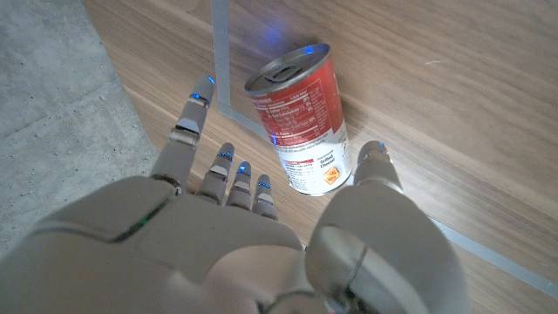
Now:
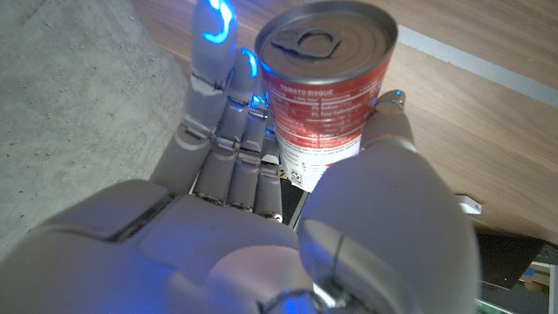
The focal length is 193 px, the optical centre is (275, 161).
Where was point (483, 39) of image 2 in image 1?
[482, 232]
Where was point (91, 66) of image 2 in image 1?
[73, 168]
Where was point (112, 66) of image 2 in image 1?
[97, 167]
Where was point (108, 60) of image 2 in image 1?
[95, 162]
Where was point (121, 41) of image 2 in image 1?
[117, 145]
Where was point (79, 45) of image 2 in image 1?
[67, 151]
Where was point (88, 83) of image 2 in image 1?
[61, 184]
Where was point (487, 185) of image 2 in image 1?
out of view
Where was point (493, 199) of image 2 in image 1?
out of view
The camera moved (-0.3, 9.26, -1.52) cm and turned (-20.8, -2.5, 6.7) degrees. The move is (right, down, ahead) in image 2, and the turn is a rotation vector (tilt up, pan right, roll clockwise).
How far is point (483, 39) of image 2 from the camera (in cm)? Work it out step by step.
Same point in image 1: (482, 232)
Lens distortion: small, but non-square pixels can throw off triangulation
Depth ≈ 21.2 cm
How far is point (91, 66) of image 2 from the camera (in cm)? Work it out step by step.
Same point in image 1: (73, 168)
Lens distortion: small, but non-square pixels can throw off triangulation
Depth ≈ 36.9 cm
